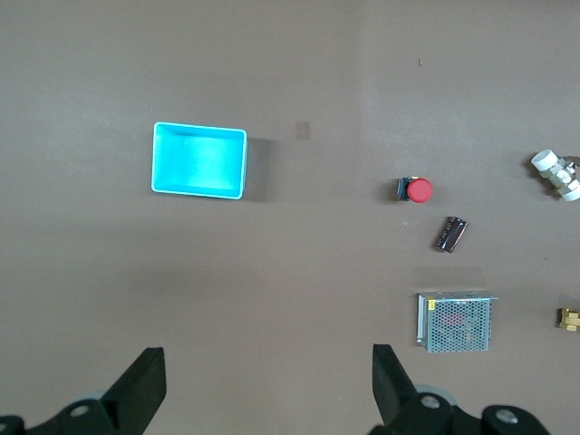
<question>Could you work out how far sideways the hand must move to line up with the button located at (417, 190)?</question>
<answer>right: 202 mm</answer>
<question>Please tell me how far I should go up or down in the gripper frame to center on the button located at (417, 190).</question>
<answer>up: 76 mm</answer>
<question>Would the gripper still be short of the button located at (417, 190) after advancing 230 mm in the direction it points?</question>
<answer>yes</answer>
